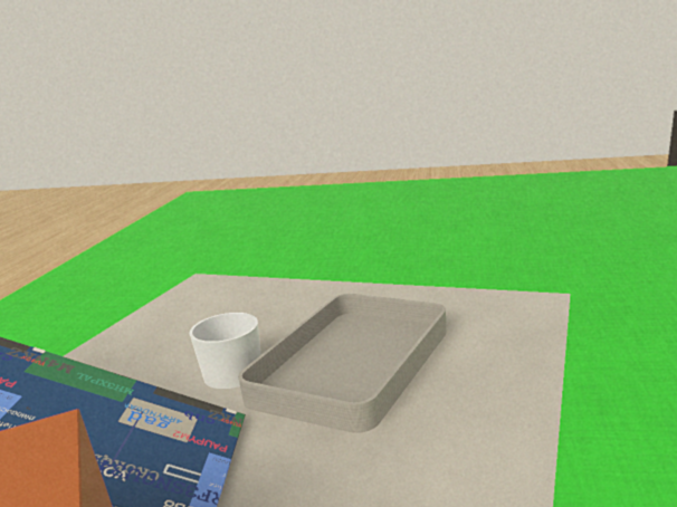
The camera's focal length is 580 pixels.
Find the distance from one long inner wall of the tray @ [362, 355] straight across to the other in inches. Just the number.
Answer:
2.9
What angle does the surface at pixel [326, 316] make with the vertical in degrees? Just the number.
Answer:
1
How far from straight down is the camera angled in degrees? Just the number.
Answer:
71
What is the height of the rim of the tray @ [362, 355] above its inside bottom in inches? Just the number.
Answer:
0.5
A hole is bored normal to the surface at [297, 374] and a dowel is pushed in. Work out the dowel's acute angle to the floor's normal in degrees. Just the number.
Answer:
0
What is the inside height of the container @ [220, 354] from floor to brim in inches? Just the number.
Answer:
1.0
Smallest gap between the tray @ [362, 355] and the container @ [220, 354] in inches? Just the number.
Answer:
0.2
